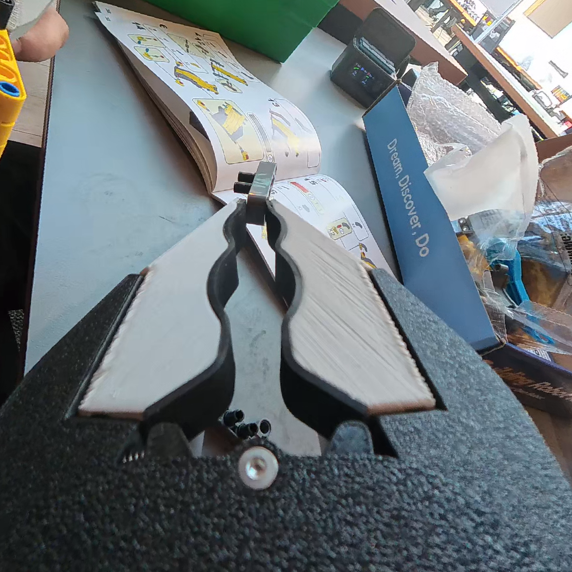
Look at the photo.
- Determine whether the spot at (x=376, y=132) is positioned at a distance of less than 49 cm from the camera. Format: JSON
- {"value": true}
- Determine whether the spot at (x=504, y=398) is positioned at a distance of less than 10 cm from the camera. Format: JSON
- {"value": true}
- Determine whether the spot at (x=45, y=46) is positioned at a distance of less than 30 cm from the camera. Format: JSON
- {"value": true}
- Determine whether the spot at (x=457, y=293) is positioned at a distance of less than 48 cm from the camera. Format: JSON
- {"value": true}
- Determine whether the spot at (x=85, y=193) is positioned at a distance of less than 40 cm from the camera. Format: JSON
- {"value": true}
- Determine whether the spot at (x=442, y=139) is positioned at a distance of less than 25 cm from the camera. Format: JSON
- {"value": false}
